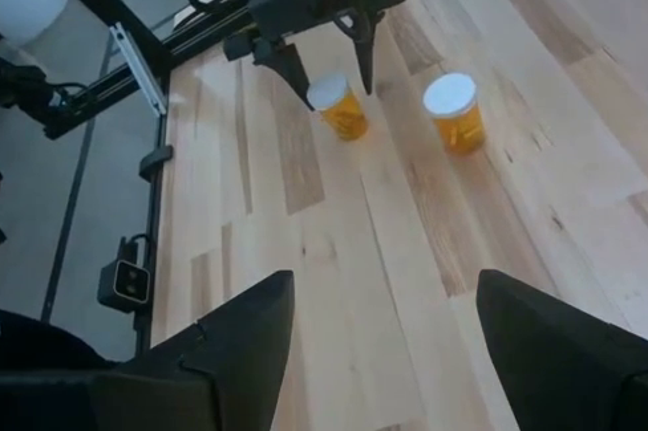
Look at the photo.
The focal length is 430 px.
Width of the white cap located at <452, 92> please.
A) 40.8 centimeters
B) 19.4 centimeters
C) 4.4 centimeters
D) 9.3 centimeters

C)

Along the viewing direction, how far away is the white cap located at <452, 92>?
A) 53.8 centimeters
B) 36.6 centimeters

B)

